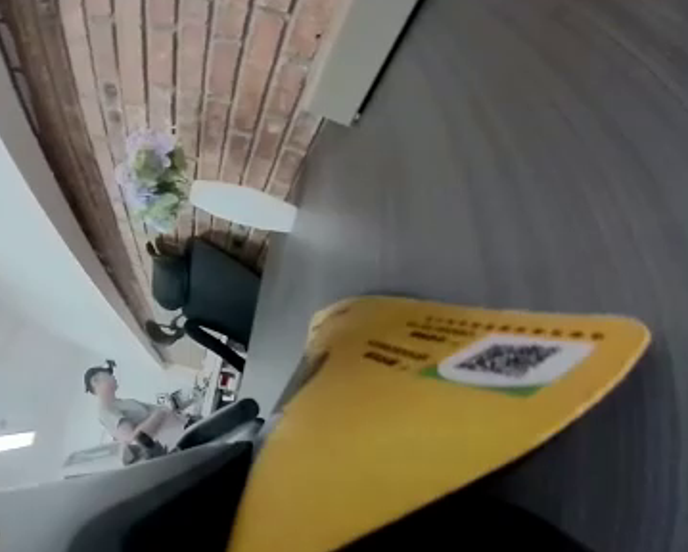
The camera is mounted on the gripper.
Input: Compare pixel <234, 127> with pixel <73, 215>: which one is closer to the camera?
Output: Pixel <234, 127>, by the look of it.
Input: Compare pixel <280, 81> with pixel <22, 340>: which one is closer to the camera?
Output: Pixel <280, 81>, by the look of it.
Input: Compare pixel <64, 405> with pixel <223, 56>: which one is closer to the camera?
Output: Pixel <223, 56>, by the look of it.
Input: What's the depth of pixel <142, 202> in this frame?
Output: It's 42.9 centimetres away.
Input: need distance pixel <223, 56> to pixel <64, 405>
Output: ~536.9 centimetres
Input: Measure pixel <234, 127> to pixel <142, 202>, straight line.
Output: I'd say 24.8 centimetres.
